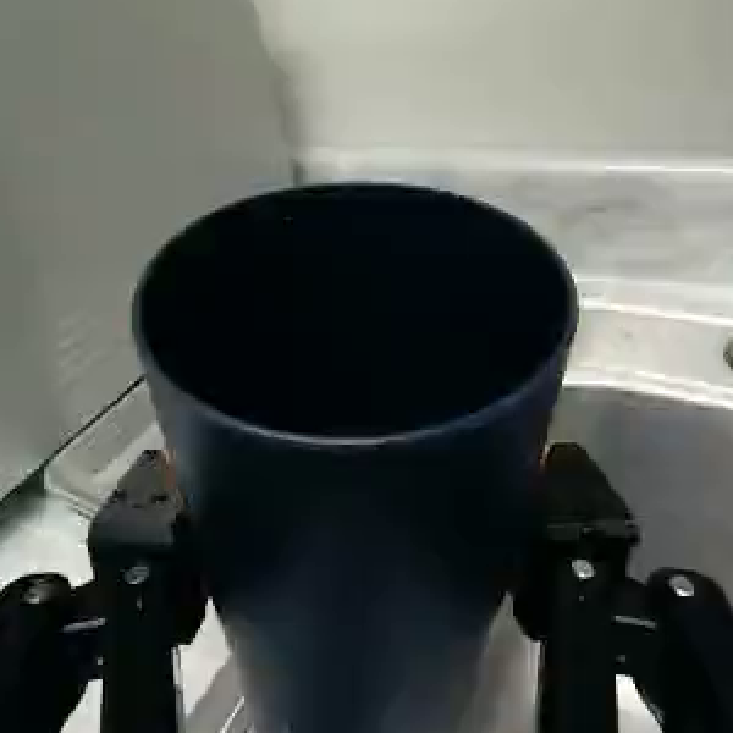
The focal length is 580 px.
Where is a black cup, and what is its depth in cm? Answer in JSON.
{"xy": [357, 343], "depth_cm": 16.7}
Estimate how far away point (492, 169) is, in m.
0.472
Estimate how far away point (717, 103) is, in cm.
39.4
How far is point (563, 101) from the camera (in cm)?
44.1
